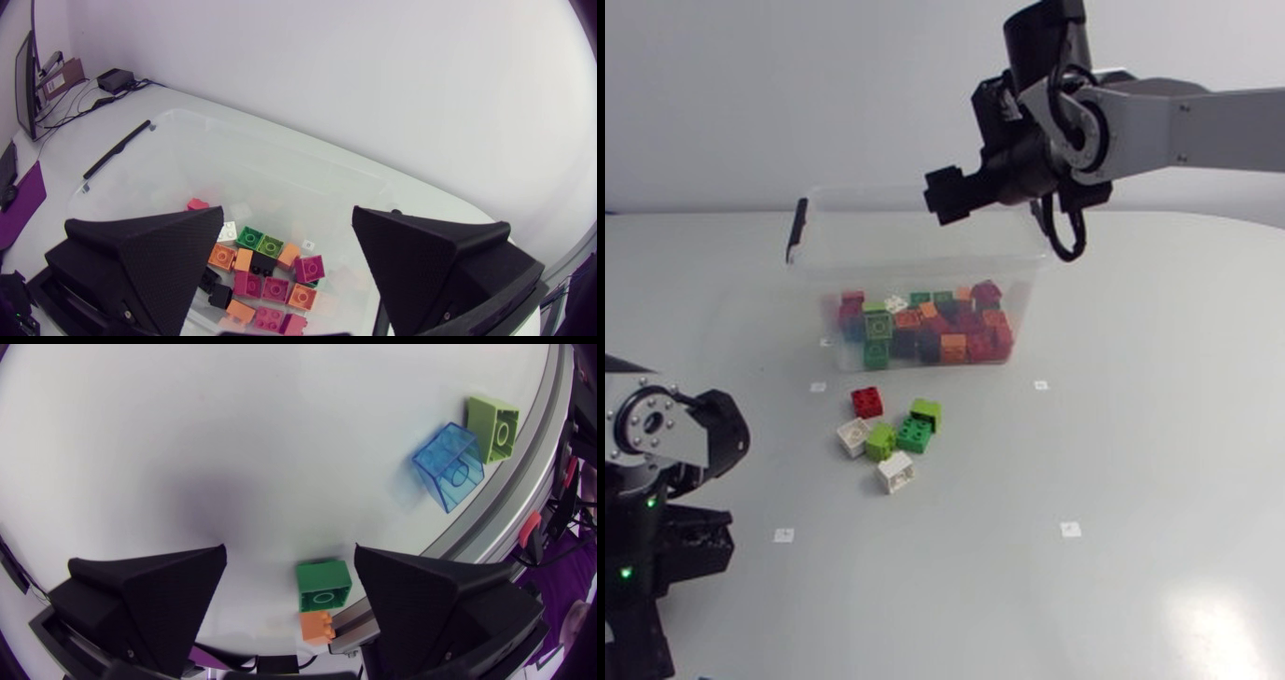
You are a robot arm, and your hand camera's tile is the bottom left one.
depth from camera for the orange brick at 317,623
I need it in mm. 155 mm
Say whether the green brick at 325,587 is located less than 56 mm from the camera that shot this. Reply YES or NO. NO
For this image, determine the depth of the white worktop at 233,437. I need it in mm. 83 mm
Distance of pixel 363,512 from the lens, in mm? 111 mm
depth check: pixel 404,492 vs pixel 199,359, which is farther pixel 404,492
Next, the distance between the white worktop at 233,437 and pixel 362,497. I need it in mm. 70 mm
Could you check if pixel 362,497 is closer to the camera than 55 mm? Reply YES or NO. NO
